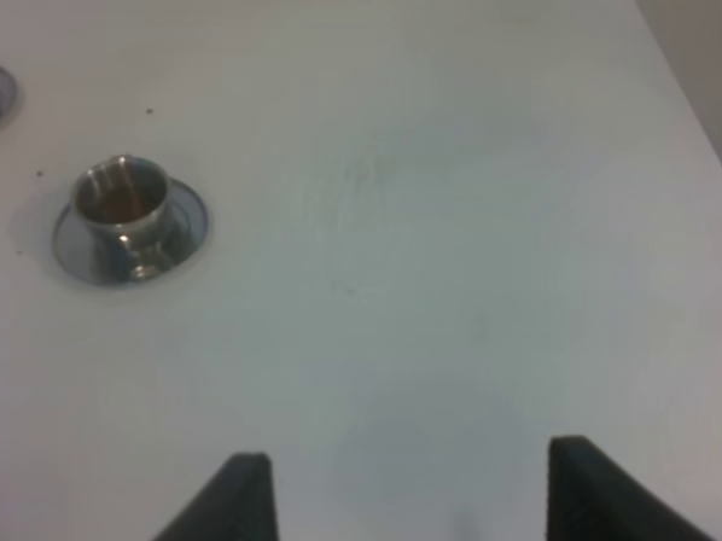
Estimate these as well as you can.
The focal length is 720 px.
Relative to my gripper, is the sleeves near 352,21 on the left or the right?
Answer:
Can't see any sleeves.
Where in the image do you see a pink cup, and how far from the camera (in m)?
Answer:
Not in frame.
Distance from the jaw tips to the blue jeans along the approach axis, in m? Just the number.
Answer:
Not in frame.
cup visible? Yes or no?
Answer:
Yes.
